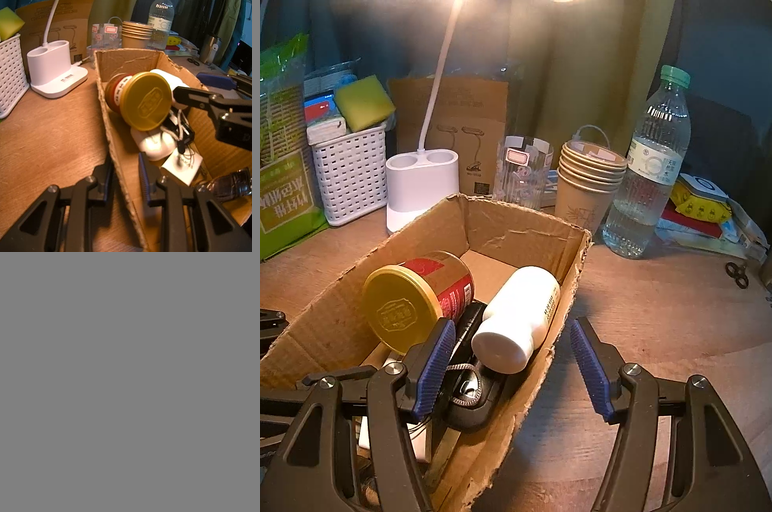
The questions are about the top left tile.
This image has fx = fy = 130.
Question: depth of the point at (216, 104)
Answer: 0.078 m.

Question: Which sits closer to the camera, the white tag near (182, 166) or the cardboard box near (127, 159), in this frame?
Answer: The white tag.

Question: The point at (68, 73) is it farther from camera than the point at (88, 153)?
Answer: Yes.

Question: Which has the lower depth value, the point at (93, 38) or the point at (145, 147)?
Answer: The point at (145, 147).

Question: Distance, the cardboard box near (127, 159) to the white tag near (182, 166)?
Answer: 0.059 m.

